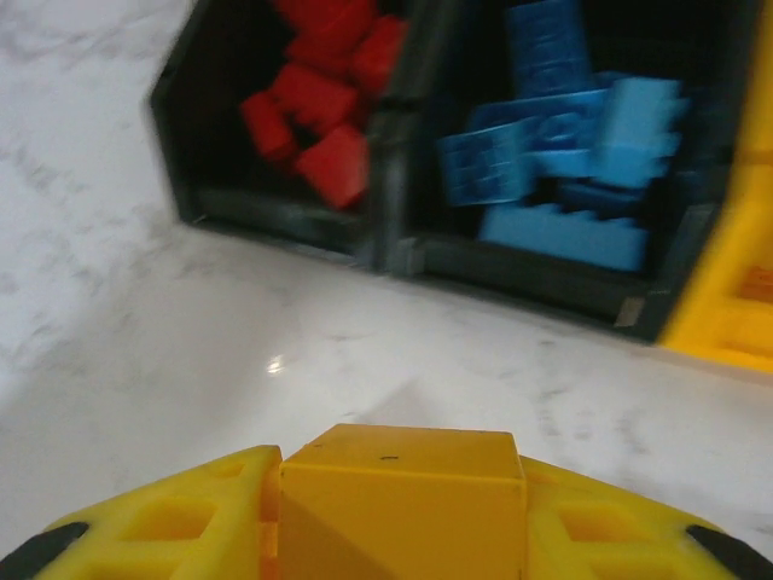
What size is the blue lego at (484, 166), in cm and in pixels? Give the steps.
Actual size: about 3.9 cm
Edge pixels: (444, 174), (531, 158)
Size in pixels = sqrt((531 - 444)^2 + (174 - 158)^2) = 88 px
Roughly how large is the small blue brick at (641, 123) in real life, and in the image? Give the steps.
Actual size: about 4.3 cm
Edge pixels: (630, 187), (650, 79)
Size in pixels = sqrt((650 - 630)^2 + (187 - 79)^2) = 110 px
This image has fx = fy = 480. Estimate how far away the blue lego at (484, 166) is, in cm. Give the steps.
Depth = focal length * actual size / size in pixels = 480 * 3.9 / 88 = 21.3 cm
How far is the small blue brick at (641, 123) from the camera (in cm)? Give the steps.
Depth = focal length * actual size / size in pixels = 480 * 4.3 / 110 = 18.8 cm
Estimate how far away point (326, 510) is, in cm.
7.4
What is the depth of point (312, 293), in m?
0.261
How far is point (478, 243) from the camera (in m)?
0.202
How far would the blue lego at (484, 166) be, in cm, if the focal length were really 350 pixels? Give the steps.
Depth = focal length * actual size / size in pixels = 350 * 3.9 / 88 = 15.5 cm
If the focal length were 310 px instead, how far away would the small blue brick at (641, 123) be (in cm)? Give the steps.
Depth = focal length * actual size / size in pixels = 310 * 4.3 / 110 = 12.1 cm
